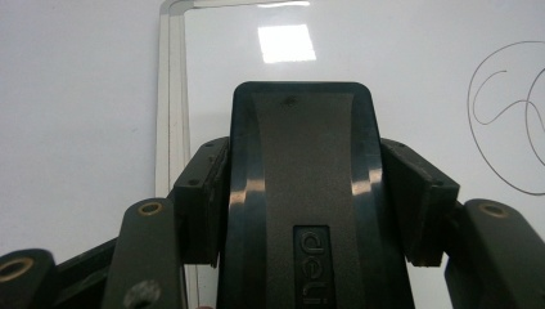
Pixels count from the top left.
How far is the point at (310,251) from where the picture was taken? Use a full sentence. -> Measured from the camera, the point at (310,251) is 70 mm away.
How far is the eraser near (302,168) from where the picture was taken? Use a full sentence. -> The eraser near (302,168) has a depth from the camera of 81 mm.
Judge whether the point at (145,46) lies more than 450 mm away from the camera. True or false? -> False.
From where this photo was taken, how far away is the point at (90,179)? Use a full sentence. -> The distance between the camera and the point at (90,179) comes out to 147 mm.
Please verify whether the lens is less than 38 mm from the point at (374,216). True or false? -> False.
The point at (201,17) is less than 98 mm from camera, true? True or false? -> False.
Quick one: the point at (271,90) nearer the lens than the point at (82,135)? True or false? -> True.
